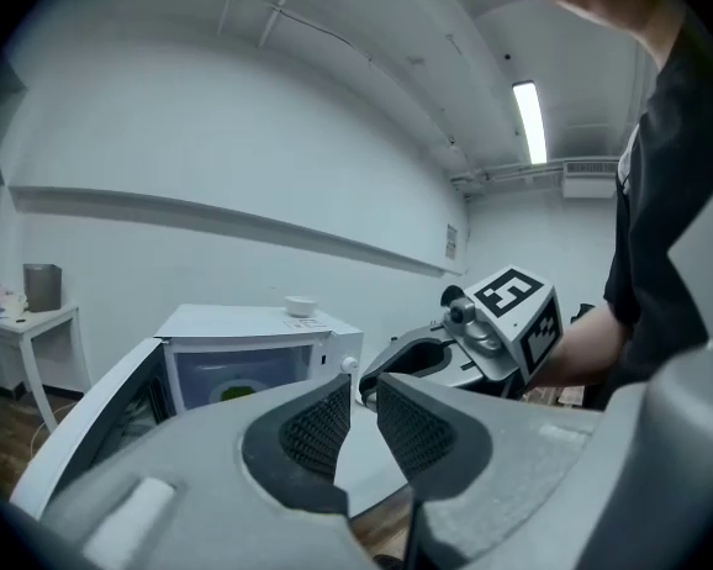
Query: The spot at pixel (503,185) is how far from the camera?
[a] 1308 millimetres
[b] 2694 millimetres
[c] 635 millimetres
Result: b
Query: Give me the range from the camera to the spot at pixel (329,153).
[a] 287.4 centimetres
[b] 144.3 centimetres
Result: b
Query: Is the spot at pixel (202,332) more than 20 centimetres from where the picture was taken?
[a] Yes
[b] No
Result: a
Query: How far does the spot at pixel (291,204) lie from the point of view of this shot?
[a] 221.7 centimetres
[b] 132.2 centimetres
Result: b
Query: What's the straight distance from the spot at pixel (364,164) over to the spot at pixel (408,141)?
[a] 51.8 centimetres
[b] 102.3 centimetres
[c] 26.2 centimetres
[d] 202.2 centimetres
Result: b
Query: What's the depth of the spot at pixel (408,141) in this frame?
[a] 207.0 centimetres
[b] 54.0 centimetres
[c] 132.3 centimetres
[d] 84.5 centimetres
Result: a
